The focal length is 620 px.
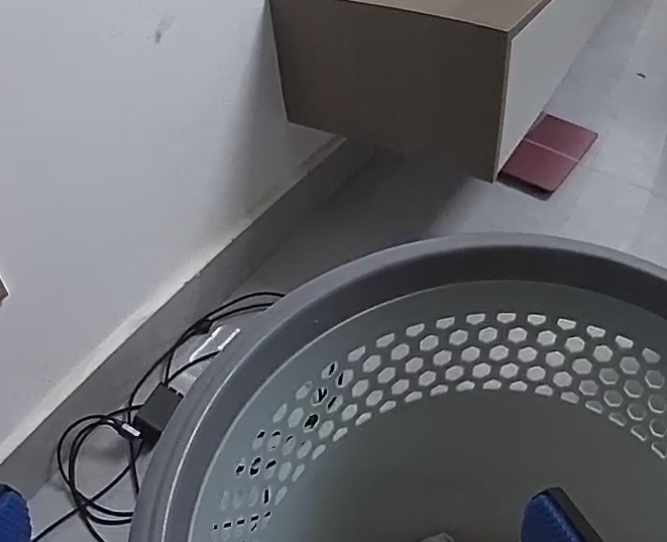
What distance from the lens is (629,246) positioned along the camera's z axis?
3.061 feet

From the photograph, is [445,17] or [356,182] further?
[356,182]

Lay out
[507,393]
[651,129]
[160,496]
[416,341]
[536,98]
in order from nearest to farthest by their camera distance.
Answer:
[160,496], [416,341], [507,393], [536,98], [651,129]

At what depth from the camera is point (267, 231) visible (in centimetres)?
91.4

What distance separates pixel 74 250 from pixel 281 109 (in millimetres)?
369

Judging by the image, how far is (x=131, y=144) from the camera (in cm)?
64.6

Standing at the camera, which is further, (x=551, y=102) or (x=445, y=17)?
(x=551, y=102)

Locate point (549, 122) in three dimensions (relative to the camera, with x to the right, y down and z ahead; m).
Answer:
(0.441, -0.304, 1.185)

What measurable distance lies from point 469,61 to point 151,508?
0.618m

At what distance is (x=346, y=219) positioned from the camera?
100.4cm

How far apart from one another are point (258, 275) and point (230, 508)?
0.702 m

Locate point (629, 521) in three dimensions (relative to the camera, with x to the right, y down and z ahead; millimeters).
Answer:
(164, 132, 291)

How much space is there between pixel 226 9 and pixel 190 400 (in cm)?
61.3

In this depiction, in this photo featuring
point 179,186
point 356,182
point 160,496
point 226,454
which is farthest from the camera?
point 356,182

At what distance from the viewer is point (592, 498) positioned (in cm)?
30.7

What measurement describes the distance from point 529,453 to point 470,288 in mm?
119

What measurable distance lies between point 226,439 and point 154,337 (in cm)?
59.0

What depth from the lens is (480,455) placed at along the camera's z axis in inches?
13.17

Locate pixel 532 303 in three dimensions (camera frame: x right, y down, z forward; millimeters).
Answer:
(90, 14, 272)

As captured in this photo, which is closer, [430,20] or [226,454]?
[226,454]

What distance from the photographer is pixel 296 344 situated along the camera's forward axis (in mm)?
239

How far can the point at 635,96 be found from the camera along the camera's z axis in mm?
1307

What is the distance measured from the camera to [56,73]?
1.740 ft
